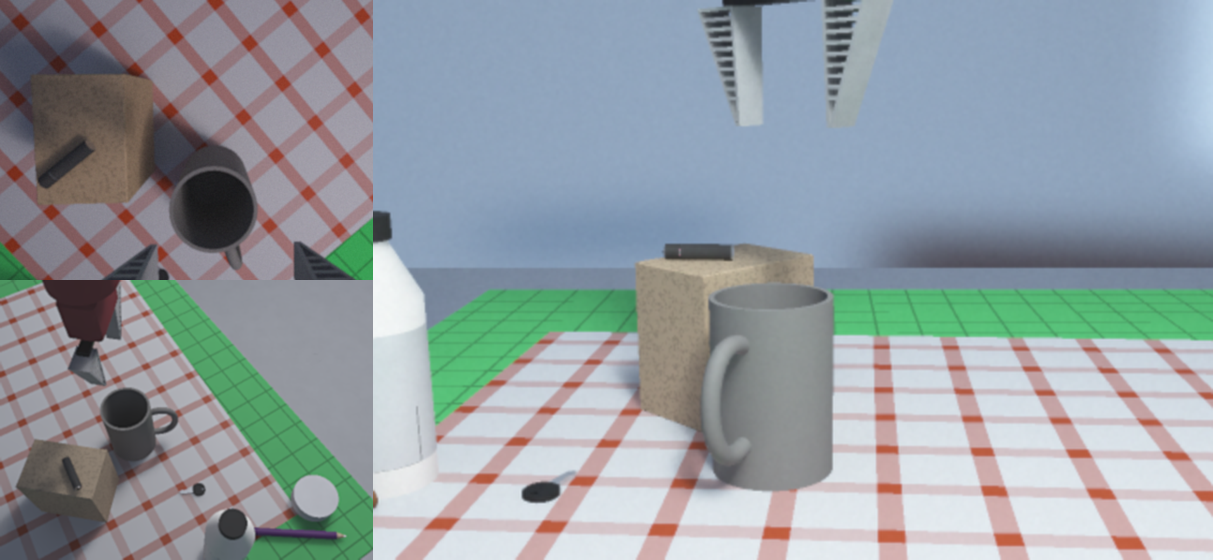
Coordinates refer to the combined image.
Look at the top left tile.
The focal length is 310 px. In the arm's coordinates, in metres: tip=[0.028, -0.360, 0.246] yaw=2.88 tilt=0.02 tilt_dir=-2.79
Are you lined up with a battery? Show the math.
Battery: pixel (66, 164)
Spot straight below the gripper: (222, 167)
Gap right in the picture ≈ -0.110 m
Gap up in the picture ≈ 0.028 m
Picture right, in the arm's axes = (cos(yaw), sin(yaw)) = (cos(2.88), sin(2.88)) = (-0.966, 0.259)
Picture up, in the arm's axes = (-sin(yaw), cos(yaw)) = (-0.259, -0.966)
Move = gap right × picture right + gap up × picture up = -0.110 × (-0.966, 0.259) + 0.028 × (-0.259, -0.966) = (0.099, -0.056) m
Goal = tip + move = (0.028, -0.360) + (0.099, -0.056) = (0.127, -0.416) m
Length of the move = √(0.099² + (-0.056)²) = 0.114 m
Lined up (within 0.02 m)? 0.114 ≥ 0.02, so no
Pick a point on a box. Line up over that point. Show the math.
Box: pixel (99, 121)
Spot straight below the gripper: (222, 167)
Gap right in the picture ≈ -0.091 m
Gap up in the picture ≈ 0.057 m
Picture right, in the arm's axes = (cos(yaw), sin(yaw)) = (cos(2.88), sin(2.88)) = (-0.966, 0.259)
Picture up, in the arm's axes = (-sin(yaw), cos(yaw)) = (-0.259, -0.966)
Move = gap right × picture right + gap up × picture up = -0.091 × (-0.966, 0.259) + 0.057 × (-0.259, -0.966) = (0.073, -0.079) m
Goal = tip + move = (0.028, -0.360) + (0.073, -0.079) = (0.101, -0.439) m
Length of the move = √(0.073² + (-0.079)²) = 0.108 m
Lined up already (within 0.02 m)? 0.108 ≥ 0.02, so no
